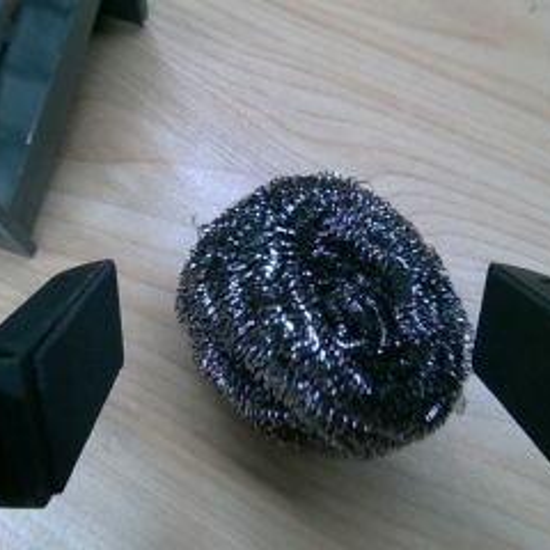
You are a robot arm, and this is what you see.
Q: Give me the range from the camera to the scourer near [317, 303]. Measure in cm. Just the number.
A: 10.9
Q: Give me the width of the scourer near [317, 303], please. Measure in cm. Just the number.
A: 6.8
